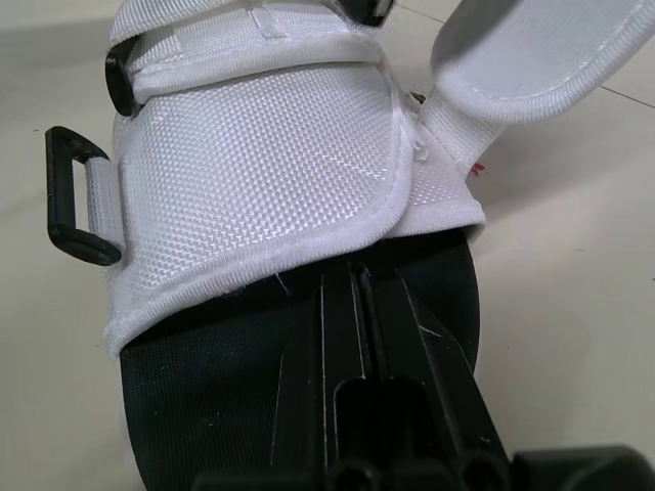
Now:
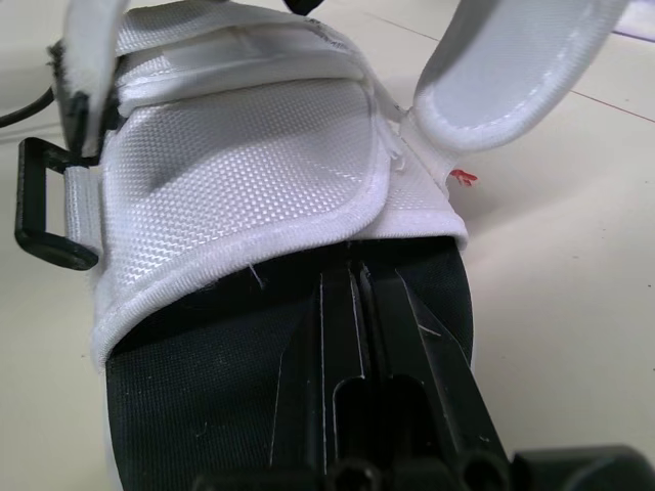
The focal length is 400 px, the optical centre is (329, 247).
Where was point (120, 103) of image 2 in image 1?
[136, 91]
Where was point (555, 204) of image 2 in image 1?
[568, 193]
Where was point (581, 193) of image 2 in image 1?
[595, 183]
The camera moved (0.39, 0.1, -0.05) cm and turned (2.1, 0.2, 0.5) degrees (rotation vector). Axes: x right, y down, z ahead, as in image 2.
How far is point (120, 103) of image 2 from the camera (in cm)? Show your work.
In image 1: (136, 91)
Lens distortion: small
With the camera's turn undone = (136, 91) rotated by (-2.1, -0.2, -0.5) degrees = (136, 109)
Shift in x = 136 - 120 = 16 px
Pixels from centre = 136 - 329 = -193 px
Depth = (focal length * move right - pixels from centre * move ahead) / shift = (400 * 0.39 - (-193) * (-0.05)) / 16 = (156 - 9.65) / 16 = 146.35 / 16 = 9.1 cm
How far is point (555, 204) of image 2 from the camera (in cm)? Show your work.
In image 1: (568, 193)
Lens distortion: small
With the camera's turn undone = (568, 193) rotated by (-2.1, -0.2, -0.5) degrees = (565, 206)
Shift in x = 565 - 555 = 10 px
Pixels from centre = 565 - 329 = 236 px
Depth = (focal length * move right - pixels from centre * move ahead) / shift = (400 * 0.39 - 236 * (-0.05)) / 10 = (156 - (-11.8)) / 10 = 167.8 / 10 = 16.8 cm
